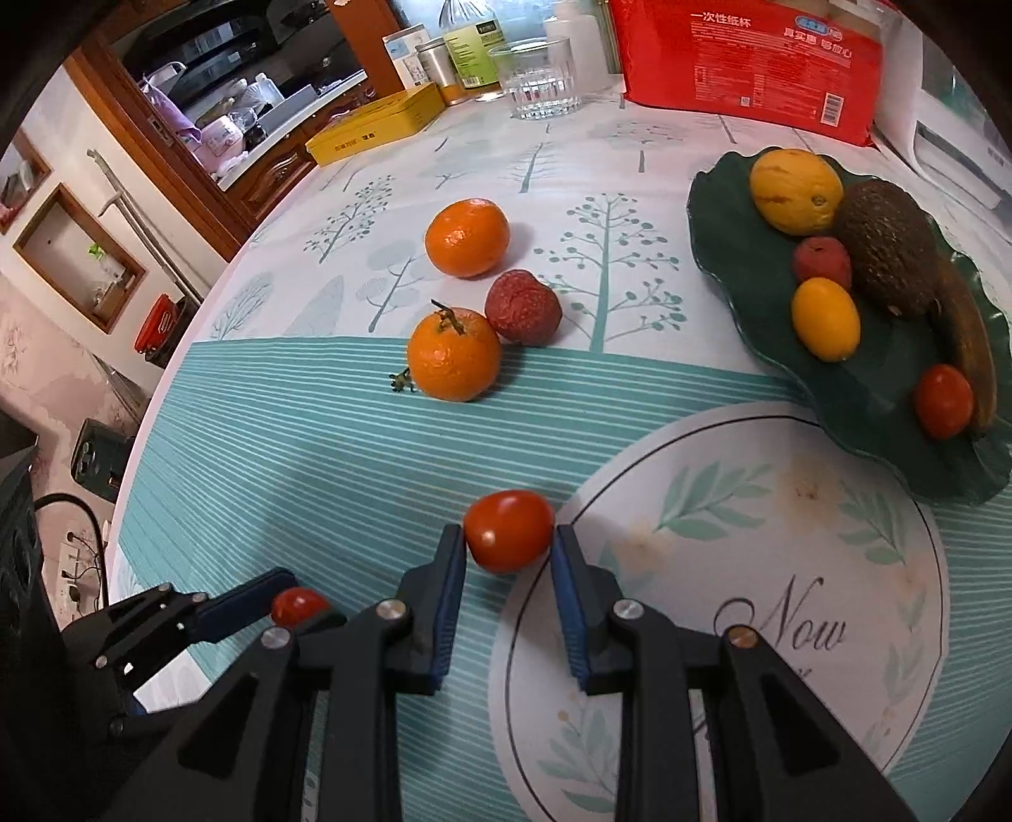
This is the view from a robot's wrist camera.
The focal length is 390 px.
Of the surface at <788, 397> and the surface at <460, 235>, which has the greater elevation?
the surface at <460, 235>
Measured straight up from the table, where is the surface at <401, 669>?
6.8 cm
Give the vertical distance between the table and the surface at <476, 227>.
3.0 cm
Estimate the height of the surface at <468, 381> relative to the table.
1.9 cm
